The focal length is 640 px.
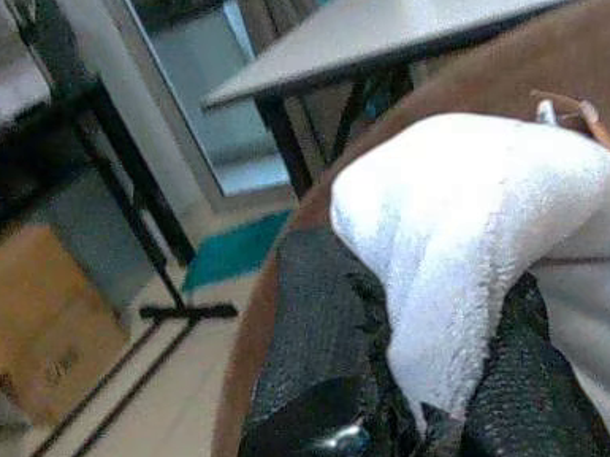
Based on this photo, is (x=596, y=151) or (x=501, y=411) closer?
(x=501, y=411)

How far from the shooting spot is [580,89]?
479 millimetres

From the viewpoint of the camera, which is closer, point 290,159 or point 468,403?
point 468,403

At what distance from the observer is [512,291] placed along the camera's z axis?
0.072 metres

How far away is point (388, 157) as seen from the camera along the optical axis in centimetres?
8.1

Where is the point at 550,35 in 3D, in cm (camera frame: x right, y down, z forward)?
(20.5, -16.1, 51.5)

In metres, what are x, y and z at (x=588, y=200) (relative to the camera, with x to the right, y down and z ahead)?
(0.037, -0.004, 0.080)

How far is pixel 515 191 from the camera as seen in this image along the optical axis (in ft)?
0.223

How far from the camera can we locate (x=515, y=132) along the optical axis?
77 mm

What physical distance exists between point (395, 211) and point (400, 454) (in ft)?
0.084

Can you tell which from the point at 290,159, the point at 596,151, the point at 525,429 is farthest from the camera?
the point at 290,159

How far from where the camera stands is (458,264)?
0.065 m

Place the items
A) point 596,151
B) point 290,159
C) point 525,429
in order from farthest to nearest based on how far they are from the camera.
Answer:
point 290,159
point 596,151
point 525,429

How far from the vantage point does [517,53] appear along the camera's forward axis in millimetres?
520

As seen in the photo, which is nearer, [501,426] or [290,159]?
[501,426]

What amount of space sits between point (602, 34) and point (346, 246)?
0.495m

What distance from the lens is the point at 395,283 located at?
71mm

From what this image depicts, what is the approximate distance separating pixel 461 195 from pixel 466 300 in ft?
0.038

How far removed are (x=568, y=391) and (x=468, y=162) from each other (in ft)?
0.083

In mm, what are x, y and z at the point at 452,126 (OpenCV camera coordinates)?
(21, -14, 88)

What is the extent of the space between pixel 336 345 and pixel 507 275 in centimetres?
1.9

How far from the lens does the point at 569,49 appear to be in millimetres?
495
